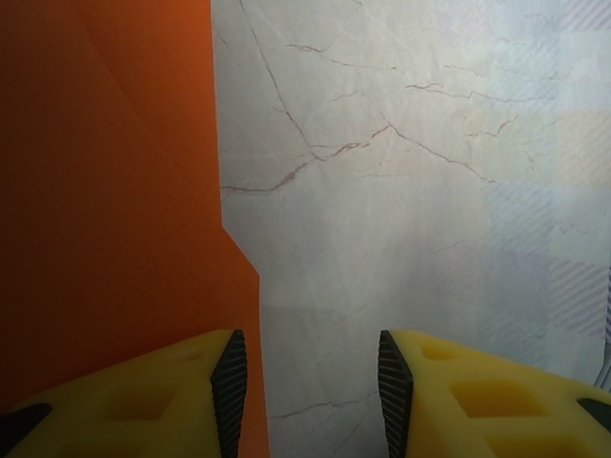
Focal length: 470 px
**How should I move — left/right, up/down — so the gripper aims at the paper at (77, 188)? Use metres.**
0.036 left; 0.040 up

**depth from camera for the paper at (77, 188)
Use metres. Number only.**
0.071

